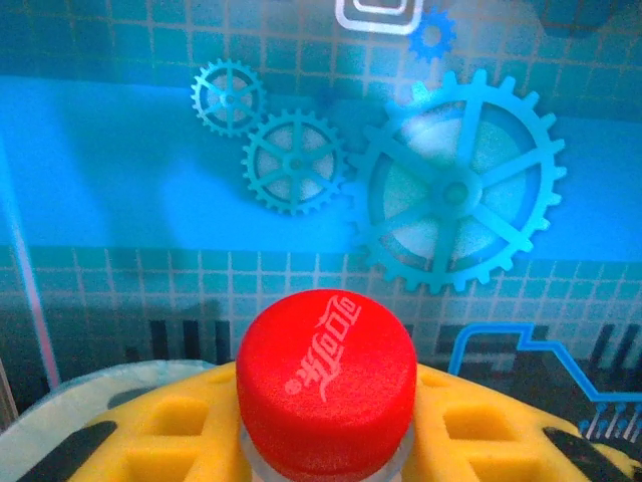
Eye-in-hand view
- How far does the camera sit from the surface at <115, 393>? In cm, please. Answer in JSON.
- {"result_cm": 42.8}
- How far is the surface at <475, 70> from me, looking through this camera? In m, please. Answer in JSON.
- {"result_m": 0.435}
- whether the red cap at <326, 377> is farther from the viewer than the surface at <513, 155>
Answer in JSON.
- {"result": false}
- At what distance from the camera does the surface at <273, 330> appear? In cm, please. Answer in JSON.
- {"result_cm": 7.4}
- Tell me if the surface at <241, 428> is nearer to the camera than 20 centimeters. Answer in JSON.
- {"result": true}
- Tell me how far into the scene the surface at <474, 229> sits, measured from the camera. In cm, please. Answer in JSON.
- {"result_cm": 51.5}
